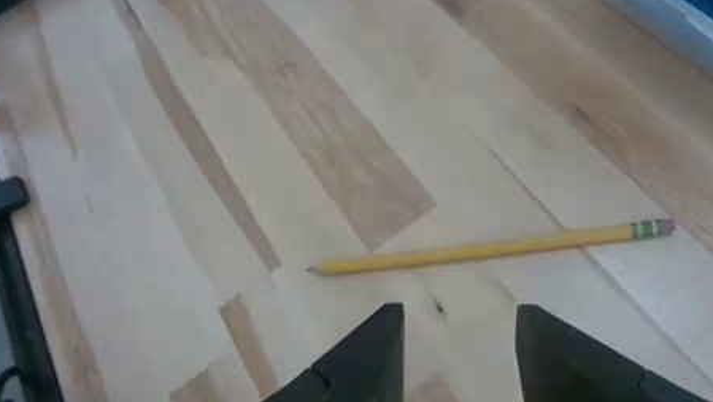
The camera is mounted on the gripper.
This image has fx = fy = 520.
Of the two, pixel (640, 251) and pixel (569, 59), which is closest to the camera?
pixel (640, 251)
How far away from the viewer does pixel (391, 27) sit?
358 mm
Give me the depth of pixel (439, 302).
259 mm
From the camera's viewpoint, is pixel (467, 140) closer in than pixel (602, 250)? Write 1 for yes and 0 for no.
0
